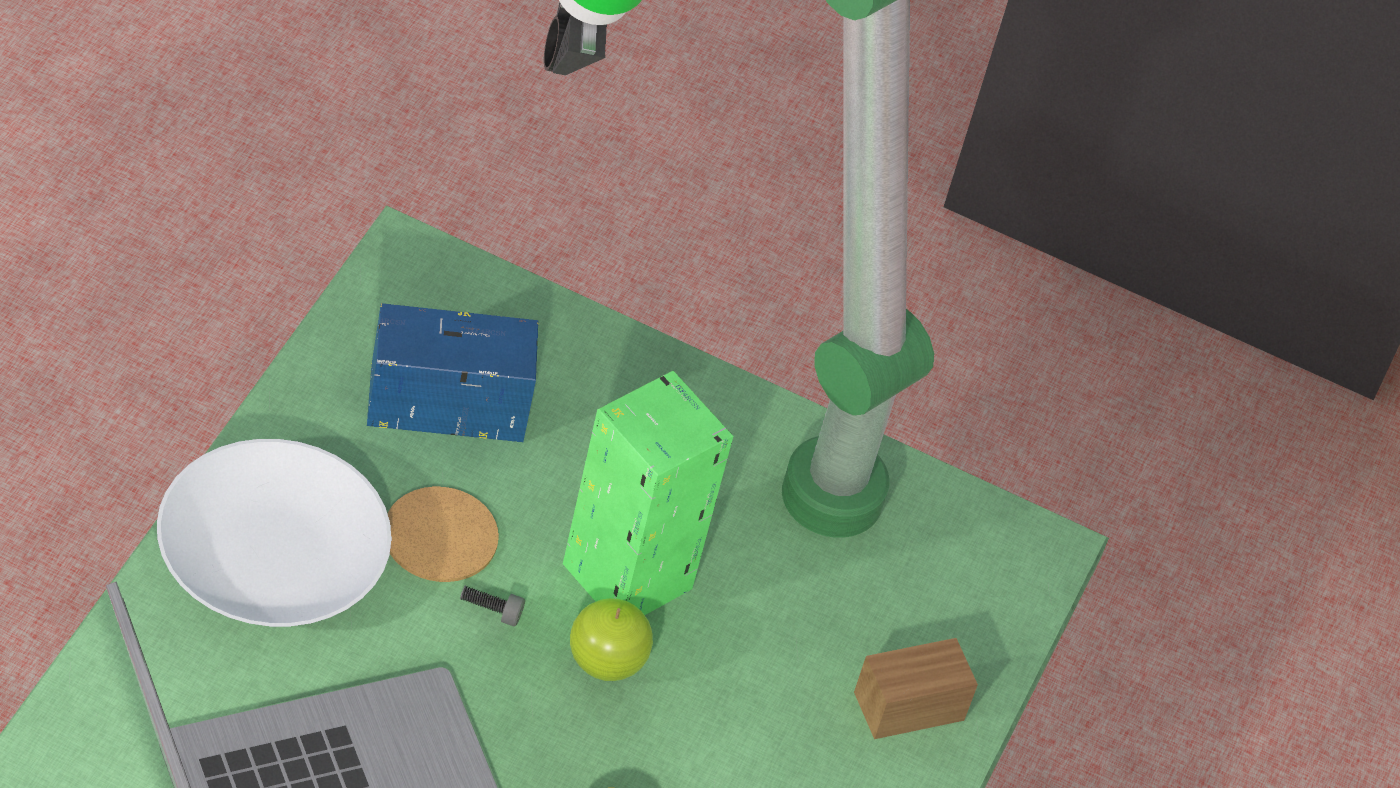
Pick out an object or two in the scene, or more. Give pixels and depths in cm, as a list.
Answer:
- box (647, 495): 283.5 cm
- bowl (274, 532): 295.8 cm

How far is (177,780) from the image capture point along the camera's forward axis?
2.57 metres

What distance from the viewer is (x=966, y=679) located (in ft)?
9.58

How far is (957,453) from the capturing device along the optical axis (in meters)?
3.95

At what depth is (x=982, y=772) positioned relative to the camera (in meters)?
2.93

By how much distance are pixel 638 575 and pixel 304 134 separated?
4.238ft

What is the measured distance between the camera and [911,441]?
3951 millimetres

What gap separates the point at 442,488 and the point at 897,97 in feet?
1.66

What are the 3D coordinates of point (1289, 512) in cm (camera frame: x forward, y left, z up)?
(397.2, -59.9, -12.0)

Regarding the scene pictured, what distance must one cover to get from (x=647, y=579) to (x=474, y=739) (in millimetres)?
182

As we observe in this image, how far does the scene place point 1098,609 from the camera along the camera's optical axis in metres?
3.85

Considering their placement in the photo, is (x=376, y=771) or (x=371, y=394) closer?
(x=376, y=771)

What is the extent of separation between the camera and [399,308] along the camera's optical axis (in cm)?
301.8

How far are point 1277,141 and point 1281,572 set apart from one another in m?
0.43

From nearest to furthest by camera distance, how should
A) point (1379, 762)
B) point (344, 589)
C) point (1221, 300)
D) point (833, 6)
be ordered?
point (833, 6) < point (344, 589) < point (1379, 762) < point (1221, 300)

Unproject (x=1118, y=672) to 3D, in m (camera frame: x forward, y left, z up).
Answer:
(3.809, -0.408, -0.271)

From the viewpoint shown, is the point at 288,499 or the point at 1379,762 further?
the point at 1379,762

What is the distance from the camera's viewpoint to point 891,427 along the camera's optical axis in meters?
3.96
